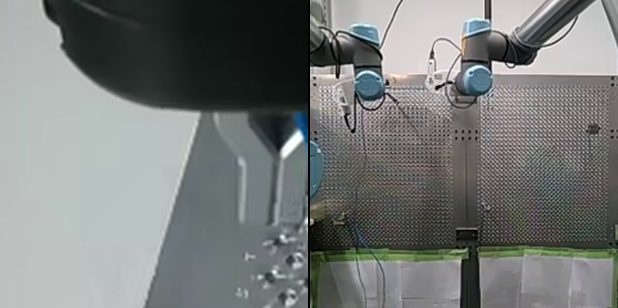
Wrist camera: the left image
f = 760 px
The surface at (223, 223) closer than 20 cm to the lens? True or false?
False.

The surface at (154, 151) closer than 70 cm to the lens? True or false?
True.

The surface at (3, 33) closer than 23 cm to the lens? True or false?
False.

